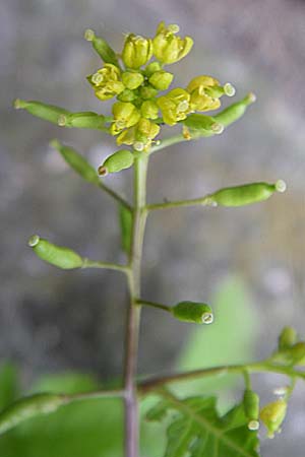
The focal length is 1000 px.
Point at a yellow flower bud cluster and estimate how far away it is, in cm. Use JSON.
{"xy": [149, 85], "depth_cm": 9.8}
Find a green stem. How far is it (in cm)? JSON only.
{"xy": [180, 203], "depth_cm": 10.5}
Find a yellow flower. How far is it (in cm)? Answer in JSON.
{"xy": [207, 92], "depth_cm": 9.8}
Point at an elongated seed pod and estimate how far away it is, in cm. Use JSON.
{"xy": [244, 194], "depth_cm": 10.3}
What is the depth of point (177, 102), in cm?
9.6
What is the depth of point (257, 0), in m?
0.14
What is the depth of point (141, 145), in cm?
9.6
